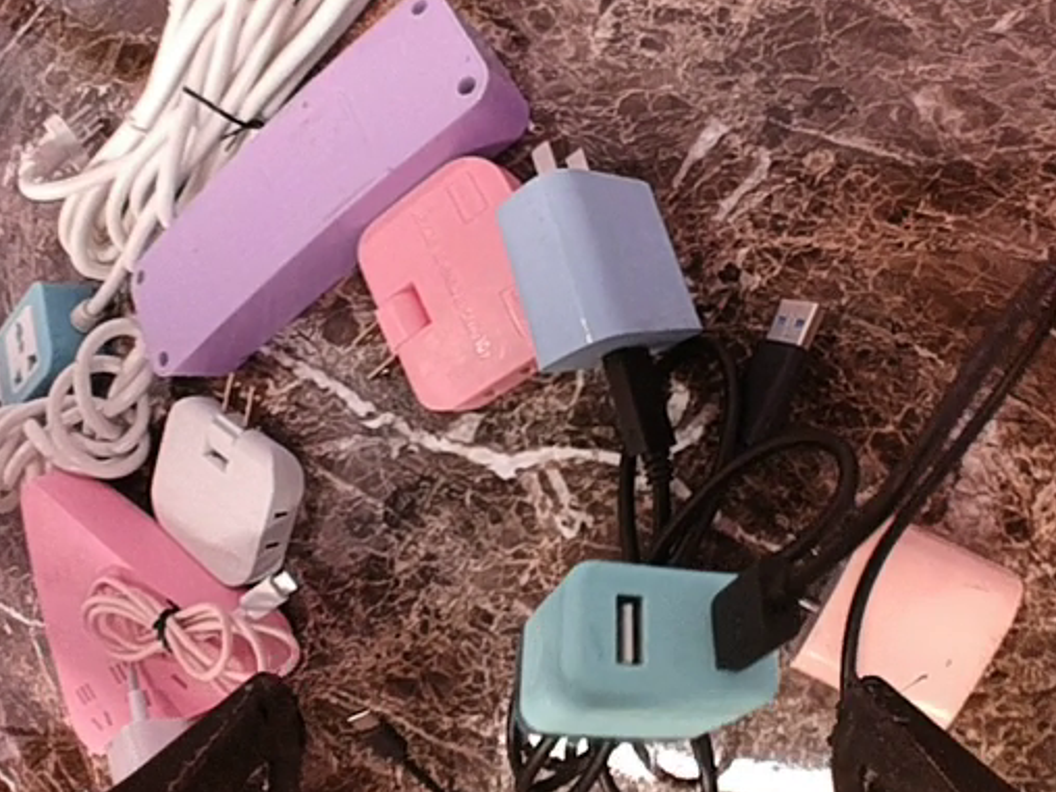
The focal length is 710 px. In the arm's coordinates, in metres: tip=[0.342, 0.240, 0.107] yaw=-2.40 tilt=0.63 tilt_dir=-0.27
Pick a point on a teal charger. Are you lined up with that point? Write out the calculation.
Teal charger: pixel (620, 641)
Spot straight below the gripper: (626, 663)
Error right in the image ≈ -0.002 m
Error up in the image ≈ 0.003 m
Image right, in the arm's axes = (cos(yaw), sin(yaw)) = (cos(-2.40), sin(-2.40)) = (-0.737, -0.675)
Image up, in the arm's axes = (-sin(yaw), cos(yaw)) = (0.675, -0.737)
Move = error right · image right + error up · image up = -0.002 · (-0.737, -0.675) + 0.003 · (0.675, -0.737) = (0.003, -0.001) m
Goal = tip + move = (0.342, 0.240) + (0.003, -0.001) = (0.345, 0.239) m
Length of the move = √(0.003² + (-0.001)²) = 0.003 m
Lined up (within 0.02 m)? 0.003 < 0.02, so yes
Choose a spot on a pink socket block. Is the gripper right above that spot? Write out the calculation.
Pink socket block: pixel (435, 267)
Spot straight below the gripper: (626, 663)
Error right in the image ≈ -0.072 m
Error up in the image ≈ 0.087 m
Image right, in the arm's axes = (cos(yaw), sin(yaw)) = (cos(-2.40), sin(-2.40)) = (-0.737, -0.675)
Image up, in the arm's axes = (-sin(yaw), cos(yaw)) = (0.675, -0.737)
Move = error right · image right + error up · image up = -0.072 · (-0.737, -0.675) + 0.087 · (0.675, -0.737) = (0.112, -0.016) m
Goal = tip + move = (0.342, 0.240) + (0.112, -0.016) = (0.454, 0.224) m
Length of the move = √(0.112² + (-0.016)²) = 0.113 m
Lined up (within 0.02 m)? 0.113 ≥ 0.02, so no
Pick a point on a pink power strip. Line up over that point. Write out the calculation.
Pink power strip: pixel (90, 535)
Spot straight below the gripper: (626, 663)
Error right in the image ≈ -0.216 m
Error up in the image ≈ -0.002 m
Image right, in the arm's axes = (cos(yaw), sin(yaw)) = (cos(-2.40), sin(-2.40)) = (-0.737, -0.675)
Image up, in the arm's axes = (-sin(yaw), cos(yaw)) = (0.675, -0.737)
Move = error right · image right + error up · image up = -0.216 · (-0.737, -0.675) + (-0.002) · (0.675, -0.737) = (0.158, 0.147) m
Goal = tip + move = (0.342, 0.240) + (0.158, 0.147) = (0.500, 0.387) m
Length of the move = √(0.158² + 0.147²) = 0.216 m
Lined up before moving (within 0.02 m)? 0.216 ≥ 0.02, so no
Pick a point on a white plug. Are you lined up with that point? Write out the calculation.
White plug: pixel (227, 485)
Spot straight below the gripper: (626, 663)
Error right in the image ≈ -0.162 m
Error up in the image ≈ 0.019 m
Image right, in the arm's axes = (cos(yaw), sin(yaw)) = (cos(-2.40), sin(-2.40)) = (-0.737, -0.675)
Image up, in the arm's axes = (-sin(yaw), cos(yaw)) = (0.675, -0.737)
Move = error right · image right + error up · image up = -0.162 · (-0.737, -0.675) + 0.019 · (0.675, -0.737) = (0.132, 0.095) m
Goal = tip + move = (0.342, 0.240) + (0.132, 0.095) = (0.474, 0.335) m
Length of the move = √(0.132² + 0.095²) = 0.163 m
Lined up (within 0.02 m)? 0.163 ≥ 0.02, so no
